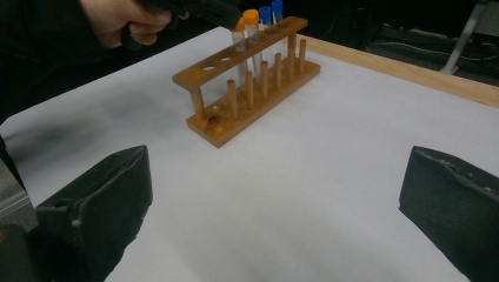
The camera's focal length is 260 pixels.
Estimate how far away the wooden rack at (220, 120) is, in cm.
35.4
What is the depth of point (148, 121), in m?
0.388
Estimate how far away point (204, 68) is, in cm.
32.8
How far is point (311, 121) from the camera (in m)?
0.358
